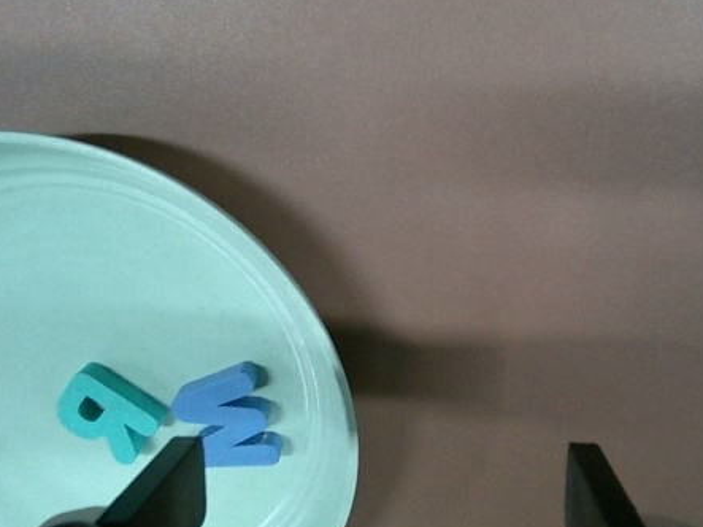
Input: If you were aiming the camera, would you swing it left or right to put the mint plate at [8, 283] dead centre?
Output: left
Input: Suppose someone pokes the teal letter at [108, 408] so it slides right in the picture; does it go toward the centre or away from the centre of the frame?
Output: toward the centre
